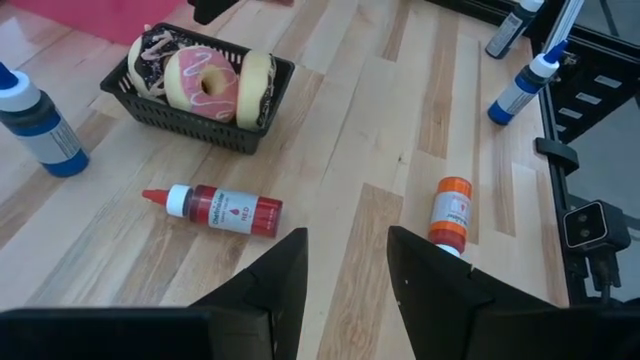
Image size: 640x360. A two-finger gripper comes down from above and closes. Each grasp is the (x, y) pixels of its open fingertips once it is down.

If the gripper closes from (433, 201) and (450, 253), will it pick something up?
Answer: No

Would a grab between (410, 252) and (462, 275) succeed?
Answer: No

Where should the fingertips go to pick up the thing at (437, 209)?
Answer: [[407, 209], [476, 241]]

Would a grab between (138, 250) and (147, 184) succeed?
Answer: No

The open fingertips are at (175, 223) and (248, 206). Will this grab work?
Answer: No

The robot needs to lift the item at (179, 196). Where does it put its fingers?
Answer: [[210, 248], [215, 184]]

